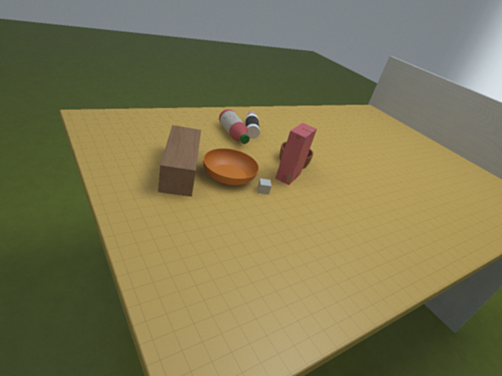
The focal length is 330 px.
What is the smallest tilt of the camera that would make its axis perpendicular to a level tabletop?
56 degrees.
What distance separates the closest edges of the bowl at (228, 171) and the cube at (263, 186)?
1.2 centimeters.
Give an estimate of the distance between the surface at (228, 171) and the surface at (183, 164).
18.2 centimeters.
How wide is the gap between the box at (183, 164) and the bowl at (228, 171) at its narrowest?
1.6 centimeters.
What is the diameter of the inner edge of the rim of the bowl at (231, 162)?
14.7 centimeters.
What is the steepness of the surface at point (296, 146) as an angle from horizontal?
89 degrees.
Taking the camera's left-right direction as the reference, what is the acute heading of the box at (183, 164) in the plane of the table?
86 degrees.
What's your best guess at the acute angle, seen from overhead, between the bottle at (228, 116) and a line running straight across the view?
65 degrees.
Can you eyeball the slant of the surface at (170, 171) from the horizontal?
89 degrees.
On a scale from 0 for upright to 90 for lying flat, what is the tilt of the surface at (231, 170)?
90 degrees.
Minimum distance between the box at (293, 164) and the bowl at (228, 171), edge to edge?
6.0 centimeters.
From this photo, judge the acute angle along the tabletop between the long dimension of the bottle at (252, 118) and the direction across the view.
88 degrees.
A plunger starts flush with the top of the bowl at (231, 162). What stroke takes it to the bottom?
3.7 centimeters.
